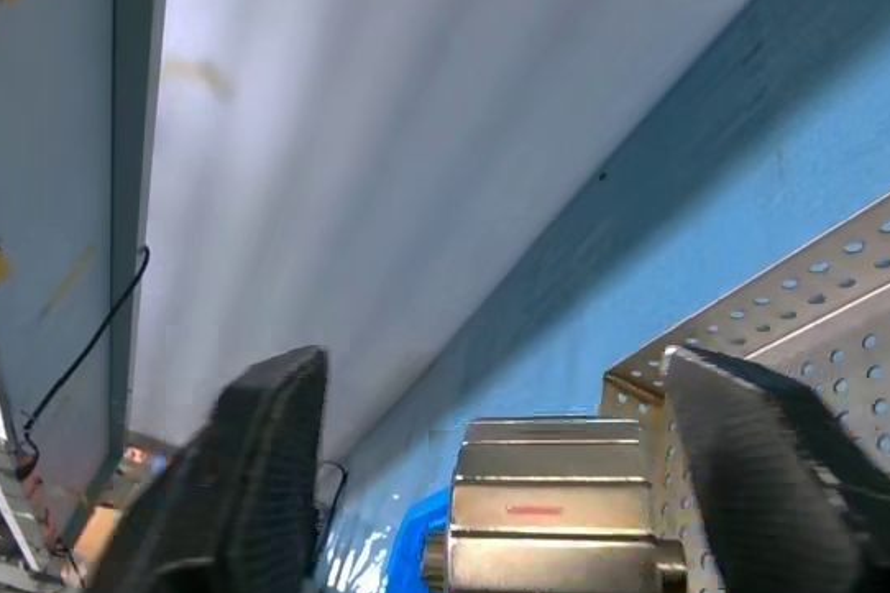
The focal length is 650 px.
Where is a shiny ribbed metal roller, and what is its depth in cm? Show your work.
Location: (550, 569)
Endpoints: (422, 555), (682, 555)
Size in the image = 682 − 422 = 260 px
True size ≈ 3.7 cm
Distance = focal length × true size / size in the image = 650 × 3.7 / 260 = 9.2 cm
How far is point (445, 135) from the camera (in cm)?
64.1
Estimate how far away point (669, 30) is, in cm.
50.8
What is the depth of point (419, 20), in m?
0.546
